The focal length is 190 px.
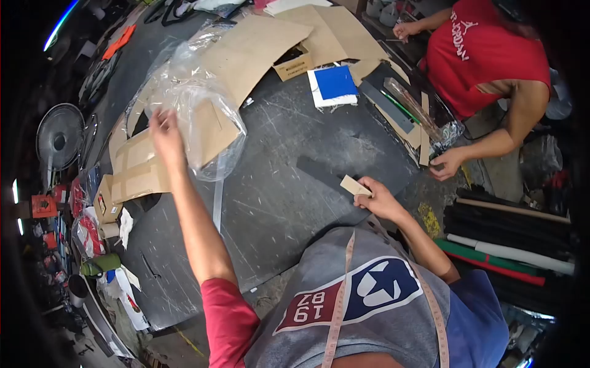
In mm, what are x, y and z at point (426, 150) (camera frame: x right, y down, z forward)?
(424, -136, 493)

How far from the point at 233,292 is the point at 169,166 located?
26.6 centimetres

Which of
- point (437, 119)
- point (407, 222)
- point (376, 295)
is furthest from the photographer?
point (437, 119)

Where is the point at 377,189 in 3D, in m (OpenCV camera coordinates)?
(0.189, -0.007, 0.410)

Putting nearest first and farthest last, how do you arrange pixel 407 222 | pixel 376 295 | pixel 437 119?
pixel 376 295
pixel 407 222
pixel 437 119

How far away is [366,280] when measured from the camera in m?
0.267

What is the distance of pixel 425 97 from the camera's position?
1.560 feet

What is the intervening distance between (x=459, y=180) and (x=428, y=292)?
1.699 meters

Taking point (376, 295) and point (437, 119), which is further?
point (437, 119)

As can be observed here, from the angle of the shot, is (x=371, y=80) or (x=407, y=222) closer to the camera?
(x=407, y=222)

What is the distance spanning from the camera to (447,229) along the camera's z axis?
128.1 centimetres

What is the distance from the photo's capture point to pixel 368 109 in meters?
0.508

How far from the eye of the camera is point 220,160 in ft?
1.855

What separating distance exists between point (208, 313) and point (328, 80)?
66.5 cm

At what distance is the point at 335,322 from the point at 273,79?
0.639 metres

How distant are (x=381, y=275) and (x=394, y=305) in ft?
0.215

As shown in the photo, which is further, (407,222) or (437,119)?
(437,119)

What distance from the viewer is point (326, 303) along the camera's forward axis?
26.5 centimetres

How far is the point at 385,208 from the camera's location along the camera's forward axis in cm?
38.9

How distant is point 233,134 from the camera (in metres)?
0.574

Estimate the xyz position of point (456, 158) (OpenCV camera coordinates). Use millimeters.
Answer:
(516, -108, 432)

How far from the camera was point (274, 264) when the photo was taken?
1.808 feet

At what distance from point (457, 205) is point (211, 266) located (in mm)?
1883
